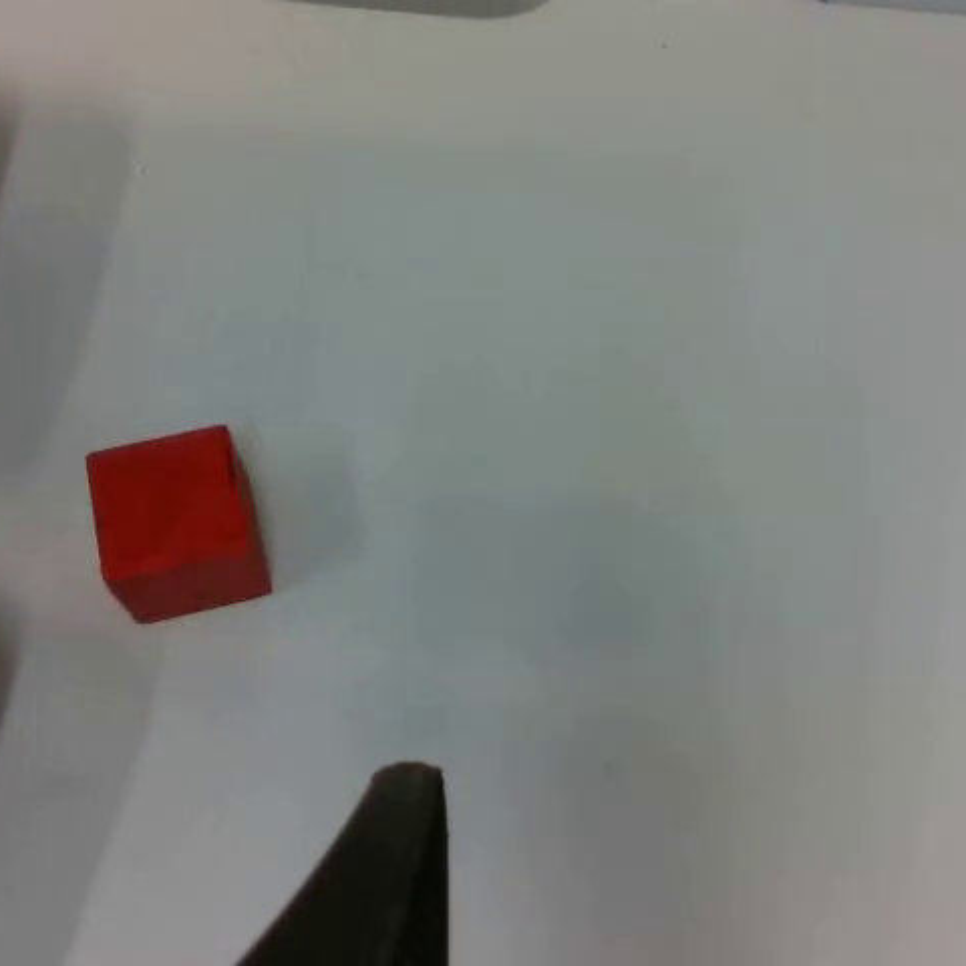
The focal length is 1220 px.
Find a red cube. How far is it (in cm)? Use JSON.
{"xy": [178, 542], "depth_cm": 41.3}
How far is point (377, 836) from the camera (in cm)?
9.9
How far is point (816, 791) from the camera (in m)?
0.427
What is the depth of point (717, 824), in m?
0.422
